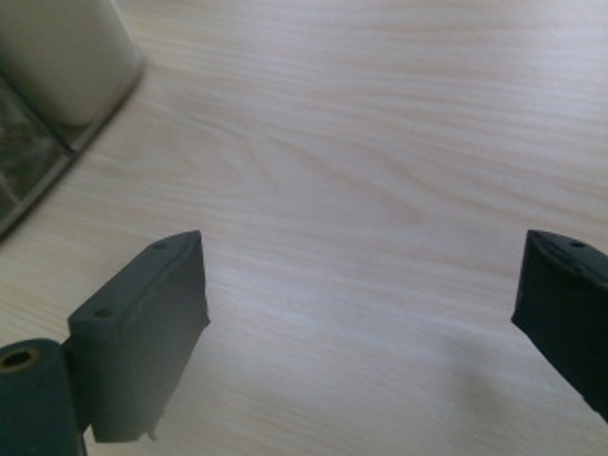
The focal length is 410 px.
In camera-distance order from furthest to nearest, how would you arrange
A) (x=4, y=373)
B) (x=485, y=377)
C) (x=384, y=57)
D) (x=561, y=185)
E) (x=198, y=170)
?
1. (x=384, y=57)
2. (x=198, y=170)
3. (x=561, y=185)
4. (x=485, y=377)
5. (x=4, y=373)

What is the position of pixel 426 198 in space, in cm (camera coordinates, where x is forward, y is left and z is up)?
(15.5, -4.7, 1.1)

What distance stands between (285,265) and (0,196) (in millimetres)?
112

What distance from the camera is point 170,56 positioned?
22.2 cm

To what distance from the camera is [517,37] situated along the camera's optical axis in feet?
0.64

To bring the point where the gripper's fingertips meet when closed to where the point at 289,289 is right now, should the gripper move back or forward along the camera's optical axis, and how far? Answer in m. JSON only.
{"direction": "forward", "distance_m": 0.032}

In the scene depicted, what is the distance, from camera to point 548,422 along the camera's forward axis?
0.11m

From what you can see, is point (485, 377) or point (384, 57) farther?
point (384, 57)

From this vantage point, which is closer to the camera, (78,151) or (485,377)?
(485,377)

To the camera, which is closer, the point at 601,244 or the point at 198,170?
the point at 601,244

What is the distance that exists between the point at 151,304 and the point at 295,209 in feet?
0.31

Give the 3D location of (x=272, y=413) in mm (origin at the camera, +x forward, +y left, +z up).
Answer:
(124, 9, -55)

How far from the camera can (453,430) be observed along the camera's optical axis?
0.12m

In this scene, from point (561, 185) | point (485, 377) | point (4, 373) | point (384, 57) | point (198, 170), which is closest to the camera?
point (4, 373)

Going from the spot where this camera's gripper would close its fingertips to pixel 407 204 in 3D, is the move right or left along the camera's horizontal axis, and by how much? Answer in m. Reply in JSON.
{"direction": "right", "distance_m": 0.024}

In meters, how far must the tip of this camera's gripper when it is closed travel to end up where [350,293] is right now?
0.03

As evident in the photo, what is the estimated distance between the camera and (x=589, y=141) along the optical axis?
0.520 feet

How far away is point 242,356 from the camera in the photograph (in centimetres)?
13.4

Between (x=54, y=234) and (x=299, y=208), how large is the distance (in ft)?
0.32

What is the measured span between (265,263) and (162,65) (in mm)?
133

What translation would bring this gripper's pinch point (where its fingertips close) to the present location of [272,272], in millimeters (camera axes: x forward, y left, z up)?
(36, 26, -9)

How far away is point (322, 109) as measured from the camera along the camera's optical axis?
0.612 ft

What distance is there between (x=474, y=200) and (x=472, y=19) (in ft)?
0.37

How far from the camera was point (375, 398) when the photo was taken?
0.400 ft

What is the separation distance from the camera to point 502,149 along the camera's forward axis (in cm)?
16.2

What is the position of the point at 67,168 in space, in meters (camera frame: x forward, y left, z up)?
(0.187, 0.104, 0.026)
